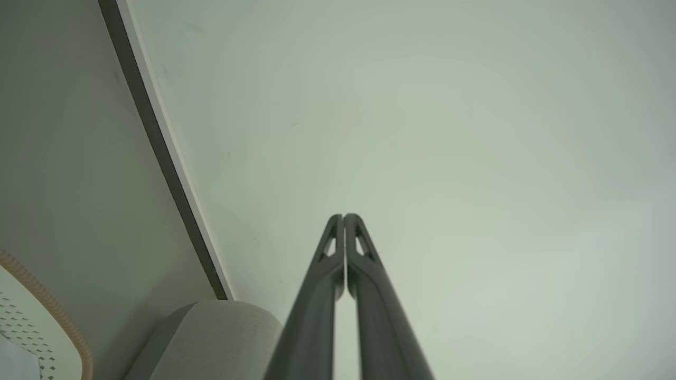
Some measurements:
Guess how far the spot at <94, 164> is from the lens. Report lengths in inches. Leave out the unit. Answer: 19.7
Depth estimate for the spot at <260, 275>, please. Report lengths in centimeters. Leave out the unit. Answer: 89.2
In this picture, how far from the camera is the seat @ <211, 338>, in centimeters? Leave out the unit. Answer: 59.3
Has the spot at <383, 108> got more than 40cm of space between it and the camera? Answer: yes
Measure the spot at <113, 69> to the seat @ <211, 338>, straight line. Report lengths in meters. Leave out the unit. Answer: 0.641
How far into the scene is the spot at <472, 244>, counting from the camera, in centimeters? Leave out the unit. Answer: 79.0
